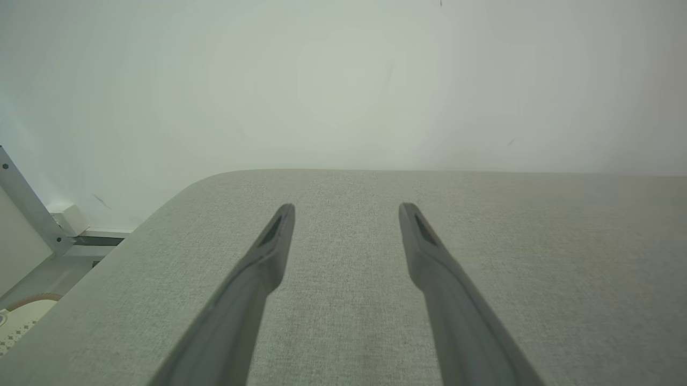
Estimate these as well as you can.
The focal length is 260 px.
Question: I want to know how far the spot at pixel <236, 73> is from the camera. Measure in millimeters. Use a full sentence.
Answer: Along the camera's viewing axis, the spot at pixel <236, 73> is 526 millimeters out.

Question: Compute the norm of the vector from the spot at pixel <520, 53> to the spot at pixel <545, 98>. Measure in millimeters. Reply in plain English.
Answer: Straight-line distance, the spot at pixel <520, 53> to the spot at pixel <545, 98>: 109 millimeters.

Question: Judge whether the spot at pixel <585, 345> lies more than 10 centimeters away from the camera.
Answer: yes

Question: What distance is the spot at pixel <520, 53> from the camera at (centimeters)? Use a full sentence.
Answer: The spot at pixel <520, 53> lies at roughly 47.0 centimeters from the camera.

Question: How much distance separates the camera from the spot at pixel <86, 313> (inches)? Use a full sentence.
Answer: The camera is separated from the spot at pixel <86, 313> by 9.0 inches.

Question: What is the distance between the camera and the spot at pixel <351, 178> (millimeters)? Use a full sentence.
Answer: From the lens, the spot at pixel <351, 178> is about 411 millimeters away.

